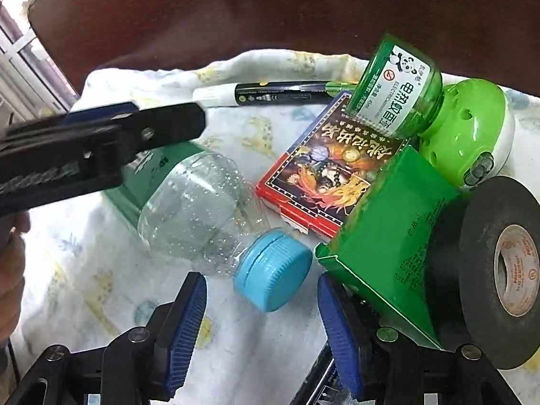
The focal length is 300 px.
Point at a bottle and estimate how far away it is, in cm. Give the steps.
Position in the image: (204, 215)
Opposite edges: (157, 187), (308, 269)
Size in pixels = sqrt((308 - 157)^2 + (269 - 187)^2) = 172 px
Physical size: about 6.6 cm
Depth = focal length * physical size / size in pixels = 300 * 6.6 / 172 = 11.5 cm
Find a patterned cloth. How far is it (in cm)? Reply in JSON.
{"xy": [95, 284], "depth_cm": 16.1}
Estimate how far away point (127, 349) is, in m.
0.07
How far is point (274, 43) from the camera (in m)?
0.18
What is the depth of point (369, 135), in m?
0.14
